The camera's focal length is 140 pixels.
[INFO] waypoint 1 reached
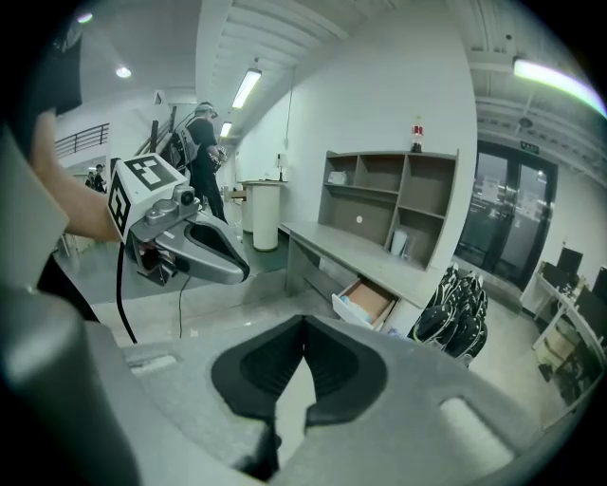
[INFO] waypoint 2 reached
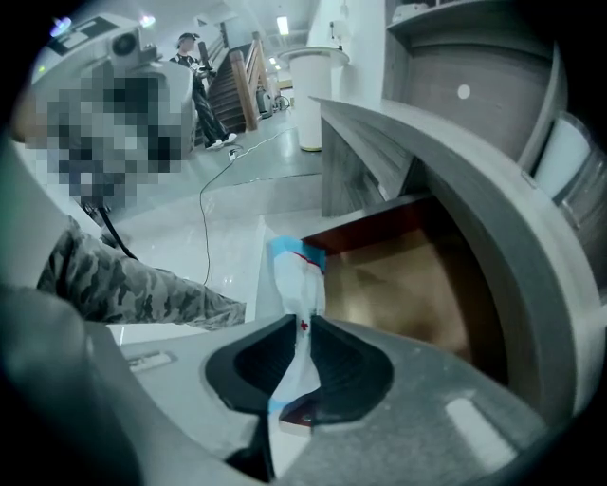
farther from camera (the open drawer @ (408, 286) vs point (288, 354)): The open drawer @ (408, 286)
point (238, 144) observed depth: 126.7 cm
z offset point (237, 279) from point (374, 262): 65.8 cm
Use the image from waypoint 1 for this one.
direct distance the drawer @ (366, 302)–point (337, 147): 121.2 cm
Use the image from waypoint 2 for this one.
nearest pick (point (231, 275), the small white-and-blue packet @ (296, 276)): The small white-and-blue packet @ (296, 276)
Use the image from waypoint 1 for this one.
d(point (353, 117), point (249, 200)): 156.6 cm
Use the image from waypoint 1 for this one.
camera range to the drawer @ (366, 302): 58.4 cm
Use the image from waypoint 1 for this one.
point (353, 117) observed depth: 88.5 cm
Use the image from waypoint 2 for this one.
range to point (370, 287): 15.1 cm
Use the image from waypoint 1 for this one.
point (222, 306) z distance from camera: 107.2 cm
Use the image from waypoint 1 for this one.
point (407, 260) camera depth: 70.5 cm
